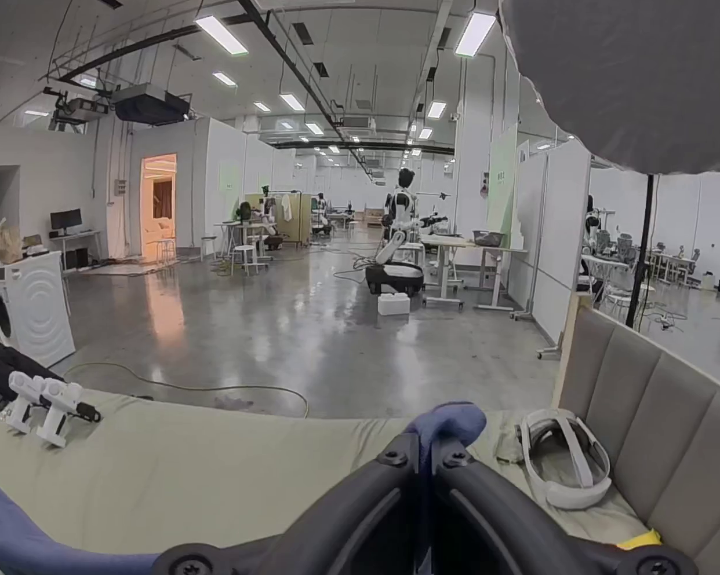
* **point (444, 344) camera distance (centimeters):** 266.5
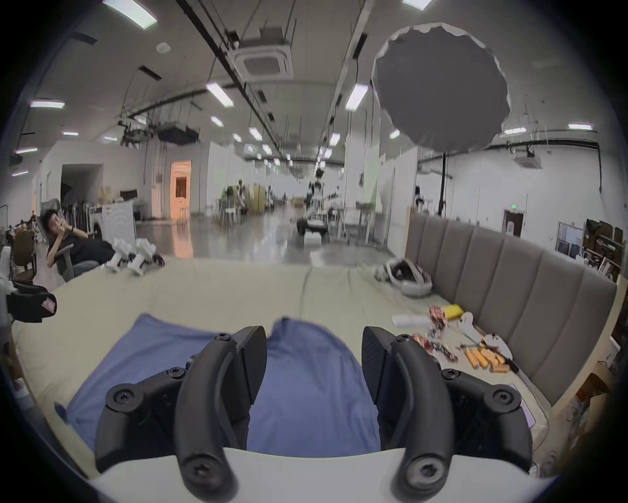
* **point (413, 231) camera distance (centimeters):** 97.9
